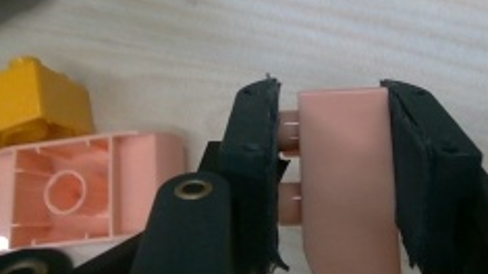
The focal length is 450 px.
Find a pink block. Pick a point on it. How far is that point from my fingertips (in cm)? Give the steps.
Where the fingertips would meet: at (327, 113), depth ≈ 11.2 cm
Pink block: at (73, 185), depth ≈ 14.0 cm
Ahead = object depth - fingertip depth = 14.0 - 11.2 = 2.8 cm
Right of the fingertips ≈ -7.7 cm
Down from the fingertips ≈ 2.4 cm
Distance = sqrt(ahead^2 + right^2 + down^2) = sqrt(2.8^2 + (-7.7)^2 + 2.4^2) = 8.5 cm
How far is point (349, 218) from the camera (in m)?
0.089
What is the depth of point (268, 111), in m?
0.091
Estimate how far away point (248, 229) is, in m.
0.078
